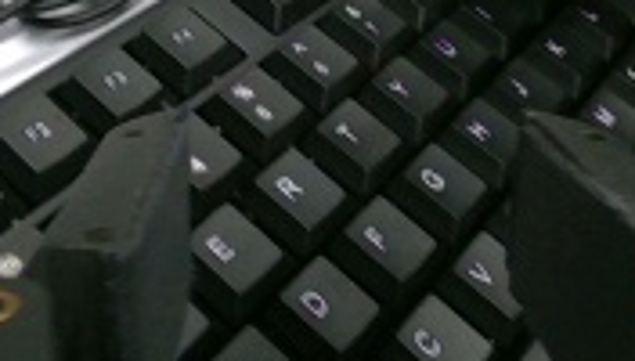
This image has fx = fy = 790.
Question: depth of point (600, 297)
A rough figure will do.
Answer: The depth is 8 centimetres.

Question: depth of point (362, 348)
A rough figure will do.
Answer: The depth is 14 centimetres.

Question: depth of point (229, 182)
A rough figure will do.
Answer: The depth is 15 centimetres.

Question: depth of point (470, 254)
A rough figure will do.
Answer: The depth is 15 centimetres.

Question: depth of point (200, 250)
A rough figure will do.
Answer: The depth is 14 centimetres.

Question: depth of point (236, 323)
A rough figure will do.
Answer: The depth is 14 centimetres.

